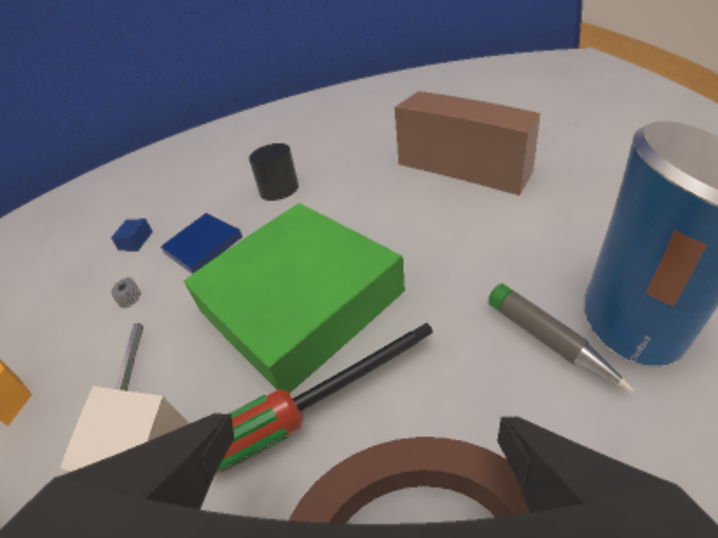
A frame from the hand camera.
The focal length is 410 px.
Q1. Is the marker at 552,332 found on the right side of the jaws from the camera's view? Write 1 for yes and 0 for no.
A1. 1

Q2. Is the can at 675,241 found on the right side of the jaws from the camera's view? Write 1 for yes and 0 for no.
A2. 1

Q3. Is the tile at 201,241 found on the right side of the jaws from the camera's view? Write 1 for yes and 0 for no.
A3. 0

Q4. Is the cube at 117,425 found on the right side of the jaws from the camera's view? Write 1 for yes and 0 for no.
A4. 0

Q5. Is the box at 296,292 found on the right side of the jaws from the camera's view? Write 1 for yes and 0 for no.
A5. 0

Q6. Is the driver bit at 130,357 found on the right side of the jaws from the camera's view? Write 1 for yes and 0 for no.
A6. 0

